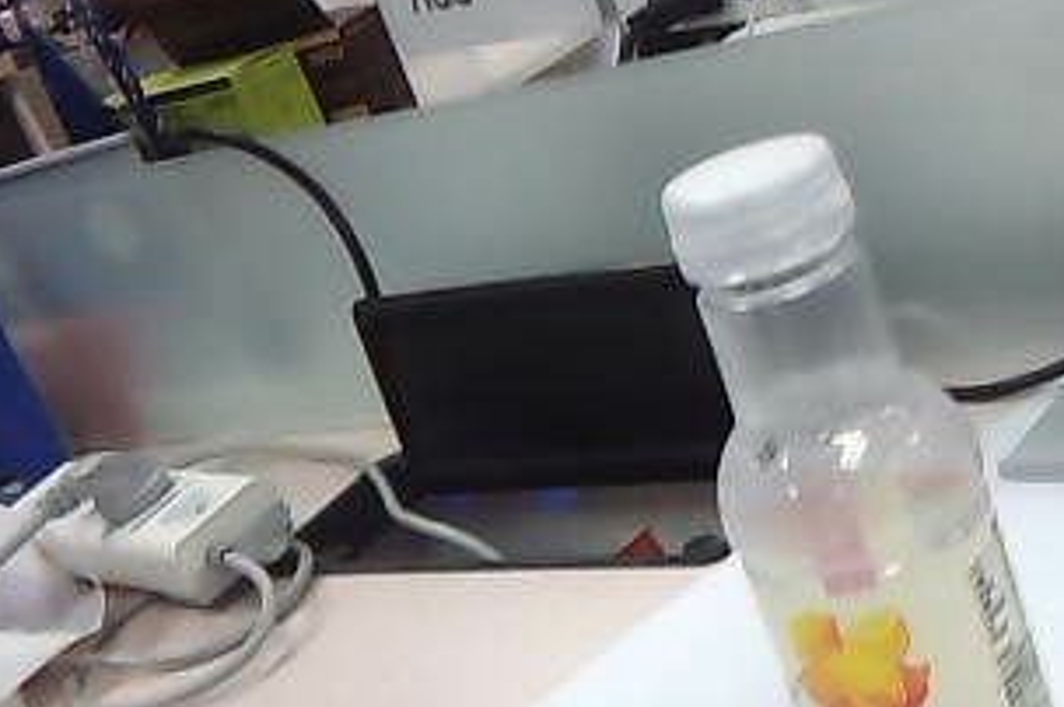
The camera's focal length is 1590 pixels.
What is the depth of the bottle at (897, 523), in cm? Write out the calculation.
Real span ≈ 5.9 cm
Edge pixels: (749, 573), (988, 493)
Span in pixels = √((988 - 749)² + (573 - 493)²) = 252 px
Depth = focal length · real span / span in pixels = 1590 · 5.9 / 252 = 37.2 cm
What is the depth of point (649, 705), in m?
0.55
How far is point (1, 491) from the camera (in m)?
0.96
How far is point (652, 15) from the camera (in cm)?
83.3
